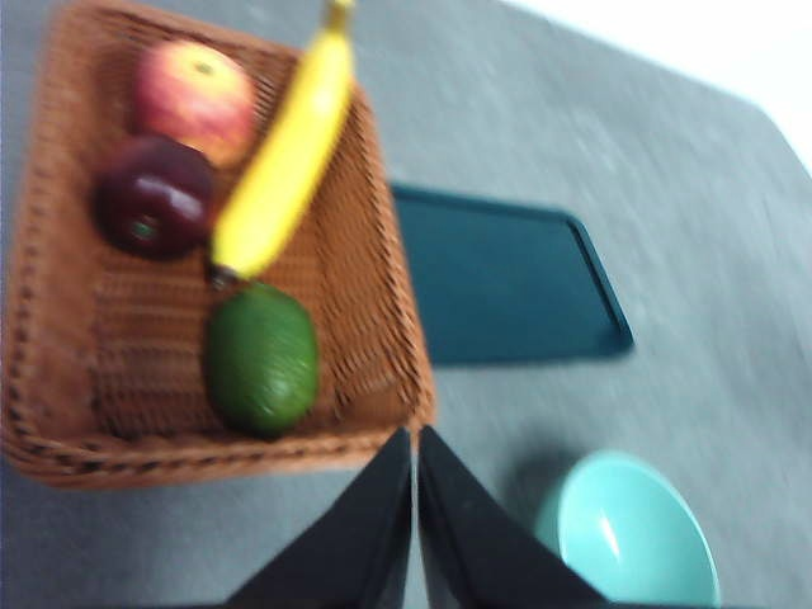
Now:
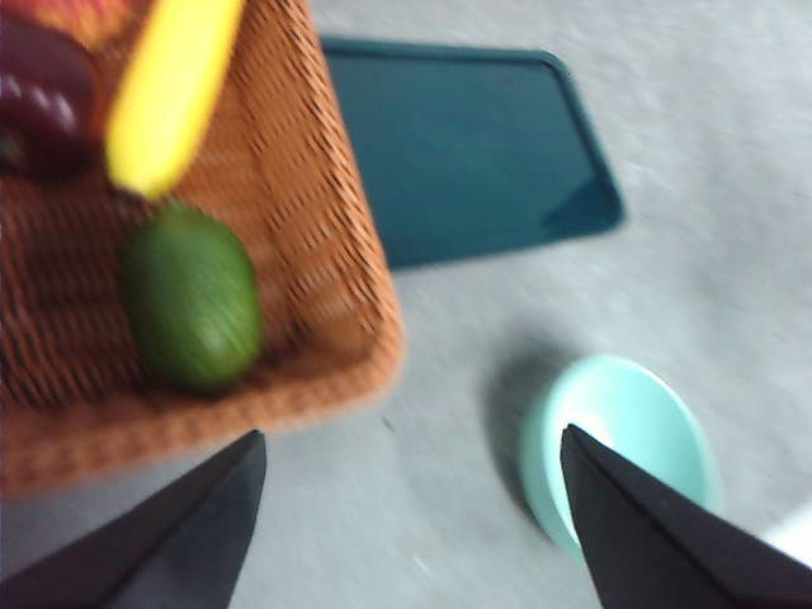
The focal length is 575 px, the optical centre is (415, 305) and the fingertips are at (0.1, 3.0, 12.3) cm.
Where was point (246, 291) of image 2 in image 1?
[311, 352]
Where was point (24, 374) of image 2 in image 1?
[111, 408]
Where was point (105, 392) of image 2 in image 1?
[175, 429]
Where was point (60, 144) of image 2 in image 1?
[181, 230]
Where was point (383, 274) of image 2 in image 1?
[423, 354]
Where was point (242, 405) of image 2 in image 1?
[294, 445]
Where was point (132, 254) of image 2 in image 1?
[221, 318]
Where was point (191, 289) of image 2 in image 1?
[268, 344]
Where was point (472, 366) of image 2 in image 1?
[491, 458]
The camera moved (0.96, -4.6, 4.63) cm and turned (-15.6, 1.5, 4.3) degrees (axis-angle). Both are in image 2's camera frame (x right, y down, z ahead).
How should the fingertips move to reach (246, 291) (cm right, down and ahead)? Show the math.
In image 1: (311, 352)
Lens distortion: small
Corrected for the turn = (311, 352) rotated by (15.6, -1.5, -4.3) degrees = (292, 202)
Parallax in y = 202 - 291 = -89 px
Pixels from centre = 202 - 305 = -103 px
Depth = (focal length * move down - pixels from centre * move ahead) / parallax = (575 * (-4.6) - (-103) * 4.63) / (-89) = (-2645 - (-476.89)) / (-89) = -2168.11 / (-89) = 24.4 cm
Right of the camera = (x - centre x) * depth / focal length = (246 - 415) * 24.4 / 575 = -7.2 cm
Down from the camera = (y - centre y) * depth / focal length = (291 - 305) * 24.4 / 575 = -0.6 cm
Offset = (right, down, depth) - fingertips = (-7.2, -0.6, 24.4) - (0.1, 3.0, 12.3) = (-7.3, -3.6, 12.1) cm
Between the fingers? no
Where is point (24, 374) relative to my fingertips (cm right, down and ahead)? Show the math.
In image 1: (111, 408)
Lens distortion: small
Corrected for the turn = (111, 408) rotated by (15.6, -1.5, -4.3) degrees = (99, 274)
Parallax in y = 274 - 374 = -100 px
Pixels from centre = 274 - 305 = -31 px
Depth = (focal length * move down - pixels from centre * move ahead) / parallax = (575 * (-4.6) - (-31) * 4.63) / (-100) = (-2645 - (-143.53)) / (-100) = -2501.47 / (-100) = 25.0 cm
Right of the camera = (x - centre x) * depth / focal length = (24 - 415) * 25.0 / 575 = -17.0 cm
Down from the camera = (y - centre y) * depth / focal length = (374 - 305) * 25.0 / 575 = 3.0 cm
Offset = (right, down, depth) - fingertips = (-17.0, 3.0, 25.0) - (0.1, 3.0, 12.3) = (-17.1, 0.0, 12.7) cm
Between the fingers? no
